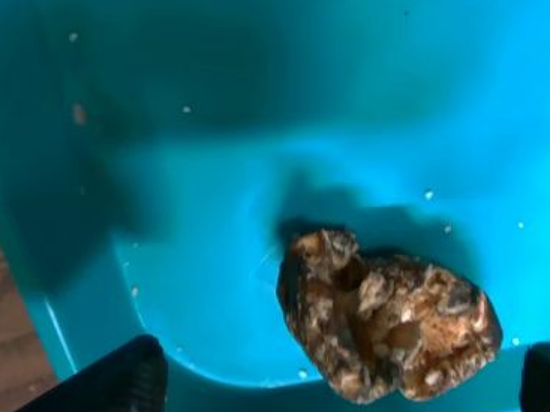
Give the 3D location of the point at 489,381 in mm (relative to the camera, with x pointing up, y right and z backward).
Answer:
(-52, 63, -138)

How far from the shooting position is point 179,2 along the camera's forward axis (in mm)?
96

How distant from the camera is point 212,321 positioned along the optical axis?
131mm

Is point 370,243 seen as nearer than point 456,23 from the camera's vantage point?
No

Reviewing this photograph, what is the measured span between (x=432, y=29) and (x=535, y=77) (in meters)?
0.028

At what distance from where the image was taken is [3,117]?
9.7cm

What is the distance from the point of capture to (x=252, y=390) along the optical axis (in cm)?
14.2

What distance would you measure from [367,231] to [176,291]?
0.050 meters

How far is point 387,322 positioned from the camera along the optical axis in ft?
0.350

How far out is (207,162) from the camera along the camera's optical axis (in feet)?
0.365

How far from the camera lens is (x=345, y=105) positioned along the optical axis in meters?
0.106

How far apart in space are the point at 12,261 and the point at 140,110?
0.039 m

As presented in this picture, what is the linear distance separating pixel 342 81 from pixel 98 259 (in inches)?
2.71

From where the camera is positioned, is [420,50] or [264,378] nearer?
[420,50]

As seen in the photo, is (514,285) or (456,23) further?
(514,285)

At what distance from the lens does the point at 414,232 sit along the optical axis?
0.396 ft

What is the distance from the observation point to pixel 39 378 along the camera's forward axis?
0.142 metres

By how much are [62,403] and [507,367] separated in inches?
4.77

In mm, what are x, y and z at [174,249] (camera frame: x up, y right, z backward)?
(-10, -23, -121)

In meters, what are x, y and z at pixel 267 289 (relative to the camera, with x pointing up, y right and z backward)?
(-0.021, -0.001, -0.127)

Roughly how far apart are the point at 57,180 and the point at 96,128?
0.013 metres
